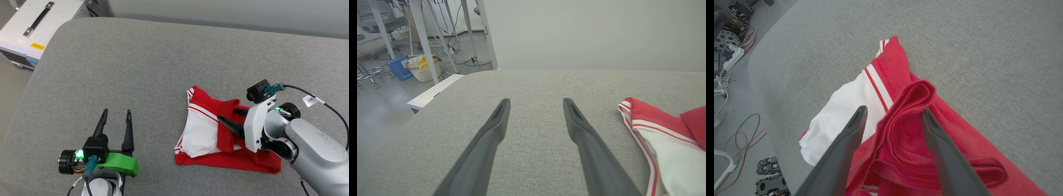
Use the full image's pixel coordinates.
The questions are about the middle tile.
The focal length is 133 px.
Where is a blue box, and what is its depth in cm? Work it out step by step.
Pixel: (397, 67)
Edges: (396, 57), (404, 80)
Apparent size = sqrt((404 - 396)^2 + (80 - 57)^2) = 24 px
Actual size: about 23.0 cm
Depth = focal length * actual size / apparent size = 133 * 23.0 / 24 = 127.5 cm
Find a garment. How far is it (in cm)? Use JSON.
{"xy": [670, 141], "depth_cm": 16.2}
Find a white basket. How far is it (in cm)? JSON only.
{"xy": [424, 72], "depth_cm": 118.3}
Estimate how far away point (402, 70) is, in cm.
125.5
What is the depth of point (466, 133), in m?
0.235
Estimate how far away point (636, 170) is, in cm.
16.3
